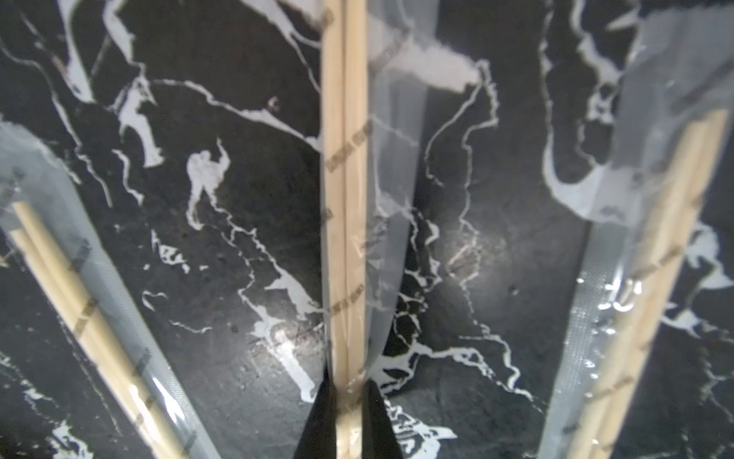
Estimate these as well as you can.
**Estimate the camera's range to the point at (199, 381). No need to be exact.**
Around 9 cm.

**Tell me how far into the scene the point at (357, 377) sits, measured from the camera. No need to be exact.**
Close to 8 cm.

**Please tell me the depth of the point at (560, 253) as seen from the camera. No need to be exact.**
The camera is 7 cm from the point at (560, 253).

**At what distance from the camera does the point at (614, 267) appear? No need to be exact.**
Somewhere near 7 cm.

**Let me know the depth of the point at (62, 219). No need to be exact.**
Depth: 7 cm.

